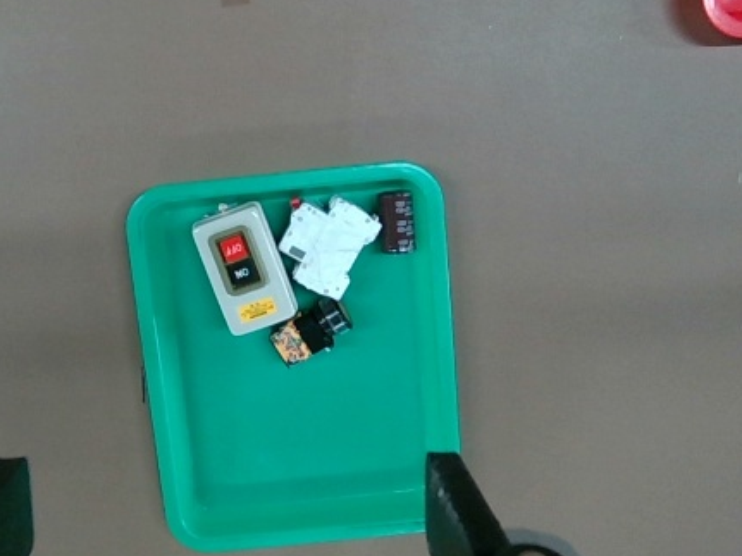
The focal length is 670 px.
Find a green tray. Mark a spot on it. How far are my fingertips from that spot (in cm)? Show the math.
Where the fingertips would meet: at (232, 467), depth ≈ 16.4 cm
Green tray: at (305, 453), depth ≈ 61.0 cm
Forward = object depth - fingertip depth = 61.0 - 16.4 = 44.6 cm
Right of the fingertips ≈ 3.9 cm
Down from the fingertips ≈ 15.6 cm
Straight-line distance = sqrt(forward^2 + right^2 + down^2) = sqrt(44.6^2 + 3.9^2 + 15.6^2) = 47.4 cm
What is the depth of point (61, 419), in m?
0.61
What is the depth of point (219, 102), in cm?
56.5
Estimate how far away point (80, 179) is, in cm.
57.5
